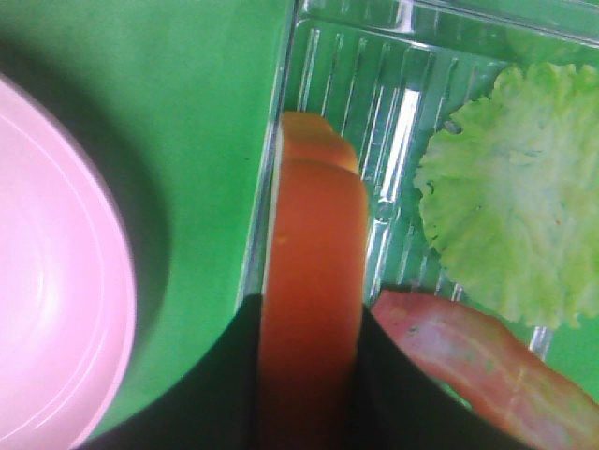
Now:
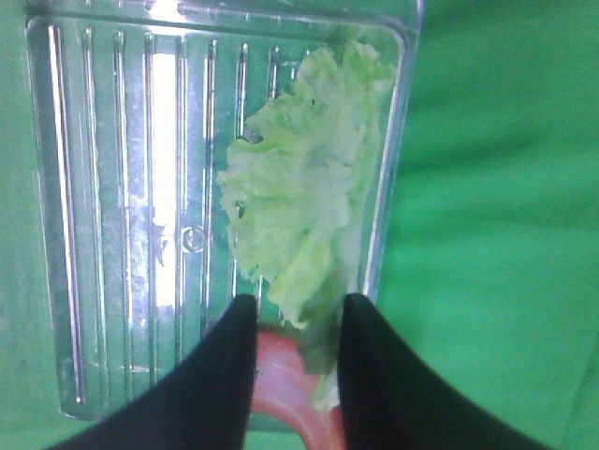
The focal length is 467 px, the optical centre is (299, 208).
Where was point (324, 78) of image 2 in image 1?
[510, 88]
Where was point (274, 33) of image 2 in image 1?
[477, 51]
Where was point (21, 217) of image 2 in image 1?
[258, 183]
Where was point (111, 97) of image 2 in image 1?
[346, 90]
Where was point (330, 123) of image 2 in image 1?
[509, 124]
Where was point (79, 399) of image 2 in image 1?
hidden
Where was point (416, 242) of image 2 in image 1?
hidden
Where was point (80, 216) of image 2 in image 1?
hidden
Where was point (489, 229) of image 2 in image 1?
out of view
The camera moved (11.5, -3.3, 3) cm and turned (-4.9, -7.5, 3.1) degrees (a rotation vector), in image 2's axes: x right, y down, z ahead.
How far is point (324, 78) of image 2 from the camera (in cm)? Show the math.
Same point in image 1: (510, 88)
Lens distortion: small
Without the rotation = (510, 88) rotated by (4.9, 7.5, -3.1) degrees = (587, 19)
Parallax in x = 587 - 324 = 263 px
Pixels from centre = 587 - 299 = 288 px
Depth = (focal length * move right - pixels from centre * move ahead) / parallax = (467 * 11.5 - 288 * 3) / 263 = (5370.5 - 864) / 263 = 4506.5 / 263 = 17.1 cm
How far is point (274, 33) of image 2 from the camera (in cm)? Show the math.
Same point in image 1: (477, 51)
Lens distortion: small
Without the rotation = (477, 51) rotated by (4.9, 7.5, -3.1) degrees = (548, -19)
Parallax in x = 548 - 274 = 274 px
Pixels from centre = 548 - 299 = 249 px
Depth = (focal length * move right - pixels from centre * move ahead) / parallax = (467 * 11.5 - 249 * 3) / 274 = (5370.5 - 747) / 274 = 4623.5 / 274 = 16.9 cm
